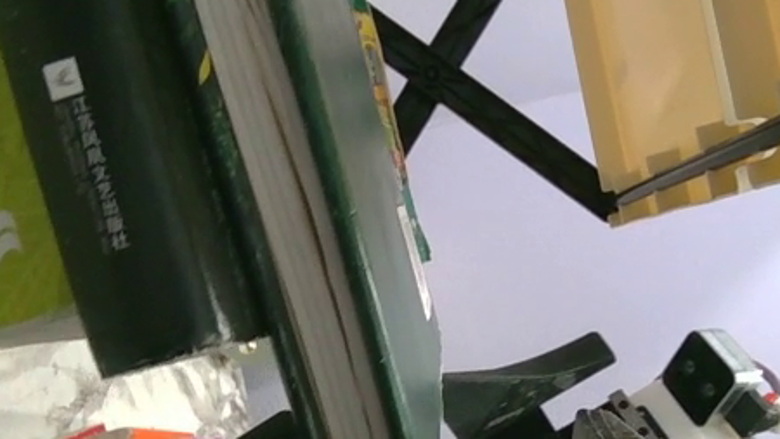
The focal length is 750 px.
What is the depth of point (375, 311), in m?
0.10
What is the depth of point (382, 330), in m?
0.10
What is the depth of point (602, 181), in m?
0.49
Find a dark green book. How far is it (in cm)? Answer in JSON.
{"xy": [101, 73], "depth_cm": 8.3}
